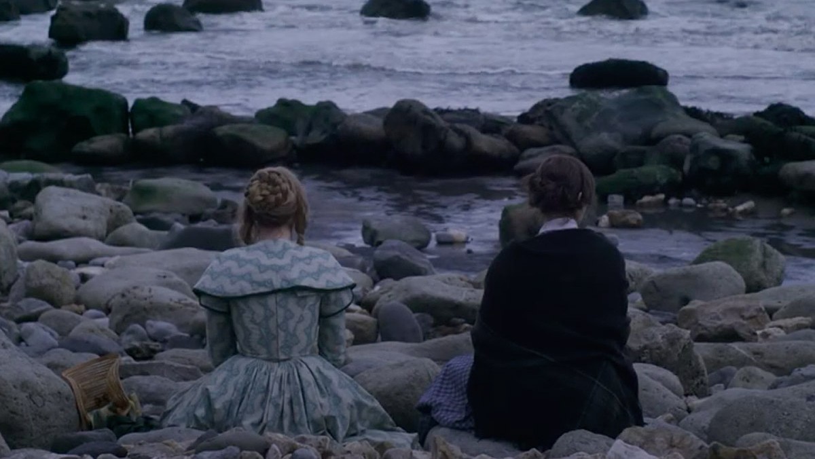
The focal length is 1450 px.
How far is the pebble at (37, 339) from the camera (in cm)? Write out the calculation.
Edge pixels: (21, 338), (59, 338)
Actual size ≈ 21.0 cm
Size in the image = 59 − 21 = 38 px
Depth = focal length × actual size / size in the image = 1450 × 21.0 / 38 = 801.3 cm
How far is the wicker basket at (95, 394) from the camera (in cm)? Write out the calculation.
Edge pixels: (66, 369), (88, 428)
Actual size ≈ 25.4 cm
Size in the image = √((88 − 66)² + (428 − 369)²) = 63 px
Depth = focal length × actual size / size in the image = 1450 × 25.4 / 63 = 584.6 cm
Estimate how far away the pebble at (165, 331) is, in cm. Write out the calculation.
Edge pixels: (144, 327), (181, 332)
Actual size ≈ 22.0 cm
Size in the image = √((181 − 144)² + (332 − 327)²) = 37 px
Depth = focal length × actual size / size in the image = 1450 × 22.0 / 37 = 862.2 cm
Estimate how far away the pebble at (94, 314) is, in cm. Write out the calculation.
Edge pixels: (82, 314), (106, 314)
Actual size ≈ 15.0 cm
Size in the image = 106 − 82 = 24 px
Depth = focal length × actual size / size in the image = 1450 × 15.0 / 24 = 906.2 cm
